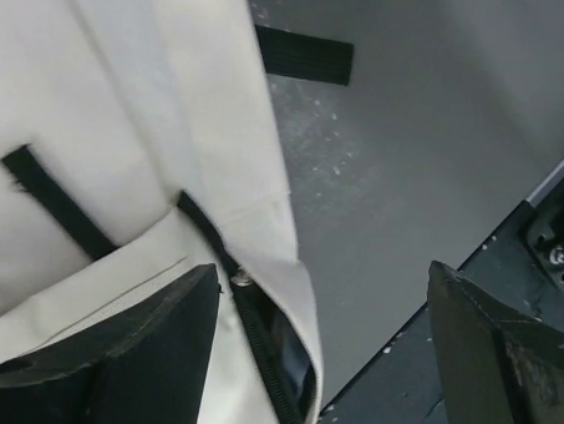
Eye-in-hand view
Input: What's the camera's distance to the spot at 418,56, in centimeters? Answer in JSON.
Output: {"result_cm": 30.8}
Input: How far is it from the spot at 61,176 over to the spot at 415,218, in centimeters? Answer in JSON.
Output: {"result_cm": 22.0}
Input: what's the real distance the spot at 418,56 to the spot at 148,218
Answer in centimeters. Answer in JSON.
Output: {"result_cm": 20.6}
